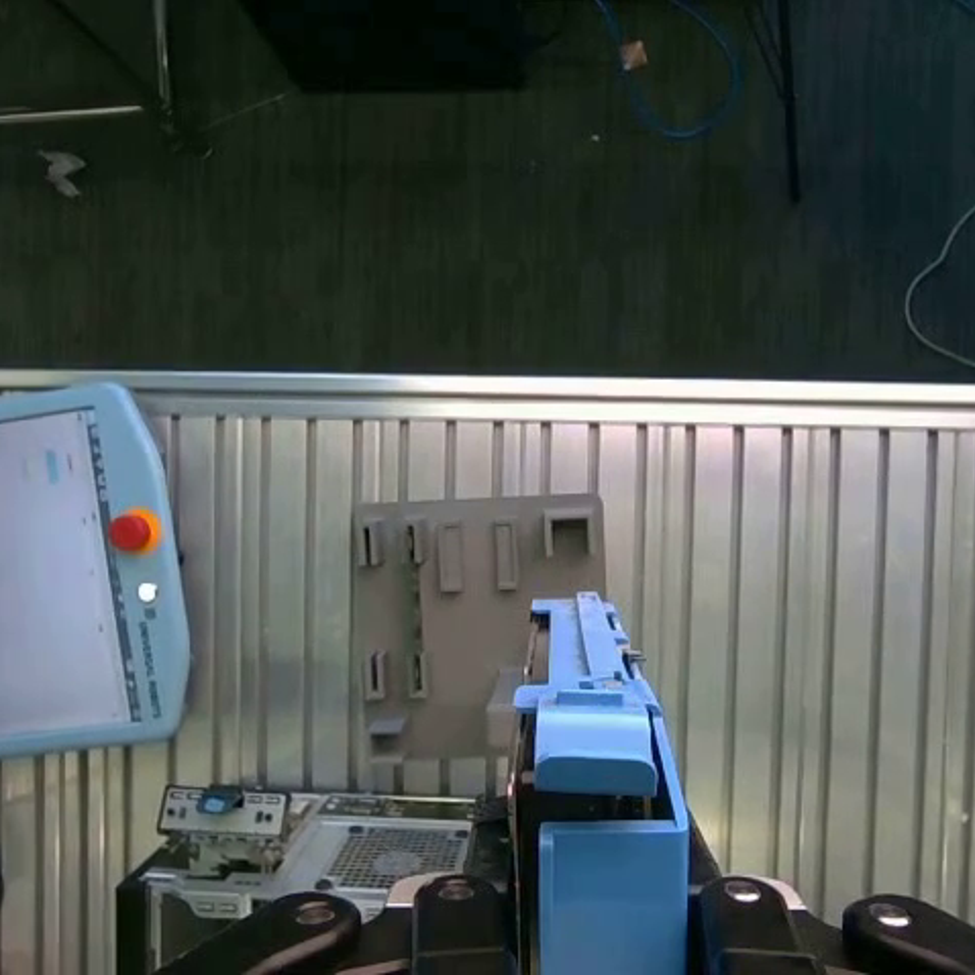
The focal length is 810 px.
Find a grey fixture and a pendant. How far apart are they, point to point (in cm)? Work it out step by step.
Grey fixture: at (472, 608), depth ≈ 66.9 cm
Pendant: at (31, 566), depth ≈ 66.2 cm
Difference across the image ≈ 36.6 cm
Depth difference = 66.9 - 66.2 = 0.7 cm
Distance = √(difference across the image² + depth difference²) = √(36.6² + 0.7²) = 36.6 cm
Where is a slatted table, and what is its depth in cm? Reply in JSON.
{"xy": [857, 608], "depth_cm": 67.2}
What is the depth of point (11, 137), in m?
1.53
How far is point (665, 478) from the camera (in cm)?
67.4
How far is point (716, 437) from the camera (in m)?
0.67
